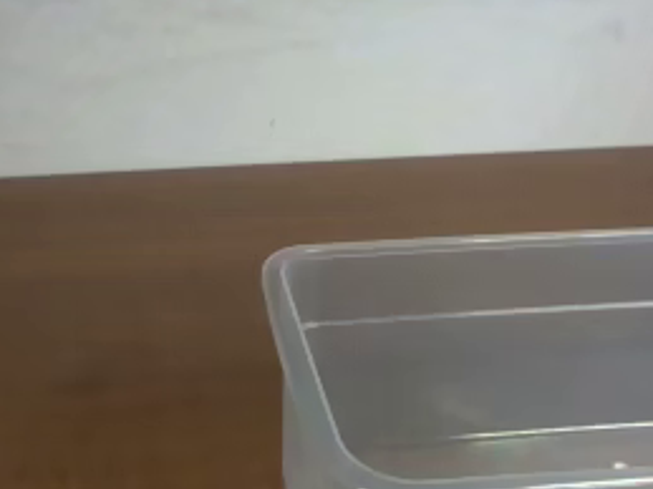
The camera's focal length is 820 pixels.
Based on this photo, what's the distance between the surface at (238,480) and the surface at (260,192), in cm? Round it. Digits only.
29
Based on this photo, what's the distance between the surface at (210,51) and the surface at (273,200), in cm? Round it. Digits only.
12
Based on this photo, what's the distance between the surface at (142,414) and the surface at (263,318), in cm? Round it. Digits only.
10
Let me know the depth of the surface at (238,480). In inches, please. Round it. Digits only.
13
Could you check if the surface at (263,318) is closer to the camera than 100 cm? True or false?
True.
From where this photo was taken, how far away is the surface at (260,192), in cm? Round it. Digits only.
59
